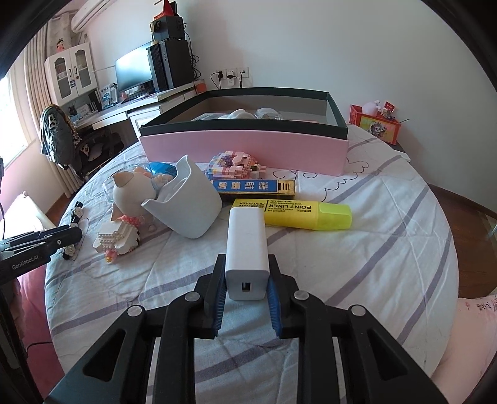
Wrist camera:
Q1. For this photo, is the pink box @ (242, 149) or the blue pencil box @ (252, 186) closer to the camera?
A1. The blue pencil box.

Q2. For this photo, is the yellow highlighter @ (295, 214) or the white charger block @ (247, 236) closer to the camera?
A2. The white charger block.

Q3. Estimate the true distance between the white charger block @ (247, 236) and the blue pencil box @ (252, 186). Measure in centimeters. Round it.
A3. Roughly 7 centimeters.

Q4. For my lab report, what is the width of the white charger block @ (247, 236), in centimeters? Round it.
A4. Roughly 2 centimeters.

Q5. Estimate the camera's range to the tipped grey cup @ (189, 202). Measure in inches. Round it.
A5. Roughly 5 inches.

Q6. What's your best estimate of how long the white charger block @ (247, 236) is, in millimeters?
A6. Roughly 60 millimeters.

